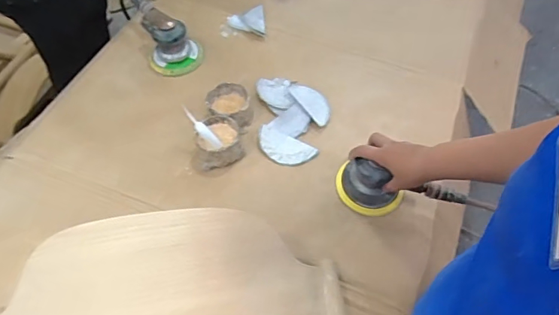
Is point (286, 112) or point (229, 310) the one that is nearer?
point (229, 310)

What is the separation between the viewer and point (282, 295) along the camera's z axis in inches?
23.67

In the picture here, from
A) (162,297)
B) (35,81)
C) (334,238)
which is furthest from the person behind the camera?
(35,81)

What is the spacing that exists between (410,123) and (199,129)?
41.2cm

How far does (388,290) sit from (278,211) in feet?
0.72

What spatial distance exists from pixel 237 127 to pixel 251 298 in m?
0.34

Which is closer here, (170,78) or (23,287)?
(23,287)

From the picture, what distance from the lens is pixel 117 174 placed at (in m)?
0.80

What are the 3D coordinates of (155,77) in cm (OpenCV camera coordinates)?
(-25.9, -16.7, 92.9)

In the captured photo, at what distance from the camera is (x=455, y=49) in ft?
3.24

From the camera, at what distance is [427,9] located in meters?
1.04

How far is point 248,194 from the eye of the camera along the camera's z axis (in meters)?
0.78

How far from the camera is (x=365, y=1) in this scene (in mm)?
1042

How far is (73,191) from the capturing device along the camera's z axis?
2.569ft

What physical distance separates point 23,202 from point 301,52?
0.60 meters

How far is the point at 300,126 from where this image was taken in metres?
0.84

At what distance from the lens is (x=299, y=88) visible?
0.88m

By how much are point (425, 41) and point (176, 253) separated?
28.50 inches

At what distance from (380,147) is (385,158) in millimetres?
24

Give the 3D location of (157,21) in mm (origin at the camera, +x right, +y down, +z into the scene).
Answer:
(-255, -283, 927)

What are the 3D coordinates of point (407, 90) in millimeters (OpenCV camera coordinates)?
(260, -137, 899)

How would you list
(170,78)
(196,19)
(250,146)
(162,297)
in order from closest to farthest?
(162,297) → (250,146) → (170,78) → (196,19)

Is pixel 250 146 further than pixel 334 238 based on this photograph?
Yes
